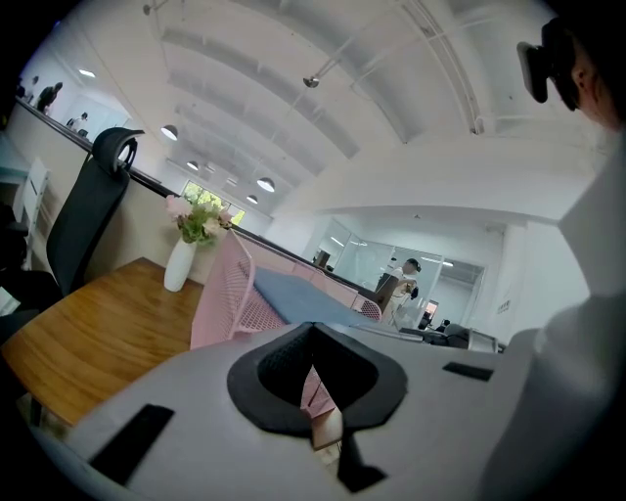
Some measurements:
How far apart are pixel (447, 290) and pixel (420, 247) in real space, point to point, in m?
They're about 2.375 m apart.
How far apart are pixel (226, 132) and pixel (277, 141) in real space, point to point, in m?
They're about 1.760 m apart.
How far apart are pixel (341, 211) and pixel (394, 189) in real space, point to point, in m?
They're about 1.196 m apart.
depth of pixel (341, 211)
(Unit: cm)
It's roughly 291.2 cm from the lens.
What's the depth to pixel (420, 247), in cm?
Depth: 300.2 cm.
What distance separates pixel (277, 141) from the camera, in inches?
The camera is 136.6 in from pixel (277, 141).
